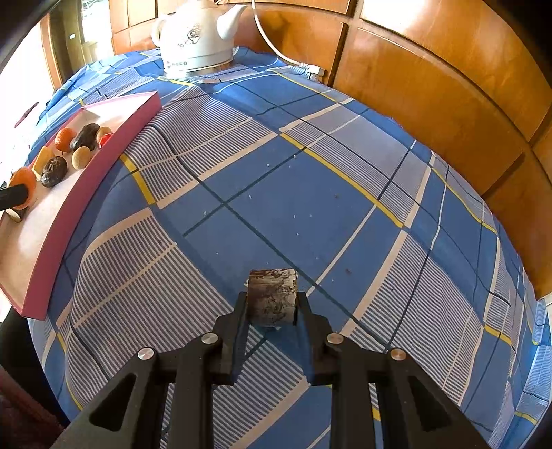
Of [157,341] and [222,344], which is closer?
[222,344]

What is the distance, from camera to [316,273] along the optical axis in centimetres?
15.4

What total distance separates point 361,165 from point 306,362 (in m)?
0.213

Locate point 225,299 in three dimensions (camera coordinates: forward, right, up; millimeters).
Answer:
(137, -31, -39)

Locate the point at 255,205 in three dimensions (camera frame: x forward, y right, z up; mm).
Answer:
(174, -13, 29)

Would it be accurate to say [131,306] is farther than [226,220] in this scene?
No

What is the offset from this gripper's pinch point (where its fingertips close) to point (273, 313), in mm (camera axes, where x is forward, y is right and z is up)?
(-22, 0, -2)

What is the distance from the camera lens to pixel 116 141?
16.4cm

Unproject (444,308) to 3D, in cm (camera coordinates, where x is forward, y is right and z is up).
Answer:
(14.9, 17.1, -6.7)

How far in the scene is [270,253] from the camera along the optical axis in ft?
0.514

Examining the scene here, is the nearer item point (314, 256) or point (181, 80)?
point (314, 256)

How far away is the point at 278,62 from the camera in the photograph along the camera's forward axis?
35.2 centimetres

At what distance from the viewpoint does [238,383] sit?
11.2cm

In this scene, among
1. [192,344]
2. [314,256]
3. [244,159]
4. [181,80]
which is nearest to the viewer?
[192,344]

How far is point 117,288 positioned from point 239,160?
15.7 cm

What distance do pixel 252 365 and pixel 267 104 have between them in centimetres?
29.5

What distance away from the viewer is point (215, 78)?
282 millimetres

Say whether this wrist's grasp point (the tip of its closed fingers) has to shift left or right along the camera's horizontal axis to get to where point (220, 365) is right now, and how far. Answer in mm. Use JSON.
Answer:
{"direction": "left", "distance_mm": 20}

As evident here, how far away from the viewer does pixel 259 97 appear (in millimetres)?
254

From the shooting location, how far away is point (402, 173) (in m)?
0.221

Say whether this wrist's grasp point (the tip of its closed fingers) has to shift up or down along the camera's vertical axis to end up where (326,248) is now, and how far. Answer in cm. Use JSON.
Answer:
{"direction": "up", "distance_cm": 3.0}

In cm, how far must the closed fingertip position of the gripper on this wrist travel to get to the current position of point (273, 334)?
2.5

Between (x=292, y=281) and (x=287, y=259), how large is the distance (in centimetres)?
4.8

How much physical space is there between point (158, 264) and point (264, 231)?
85 mm

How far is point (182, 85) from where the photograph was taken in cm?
26.5

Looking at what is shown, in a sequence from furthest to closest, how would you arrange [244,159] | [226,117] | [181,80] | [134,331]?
[181,80] > [226,117] > [244,159] > [134,331]

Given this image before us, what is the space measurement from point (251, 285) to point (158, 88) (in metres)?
0.382
